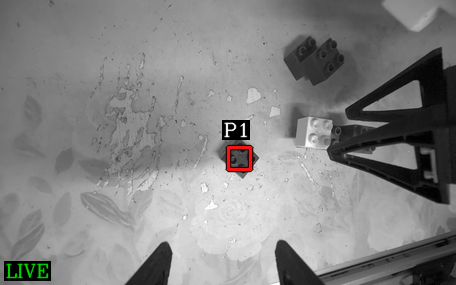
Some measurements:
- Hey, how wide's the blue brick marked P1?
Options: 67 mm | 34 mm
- 34 mm
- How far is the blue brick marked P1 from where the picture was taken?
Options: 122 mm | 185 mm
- 185 mm
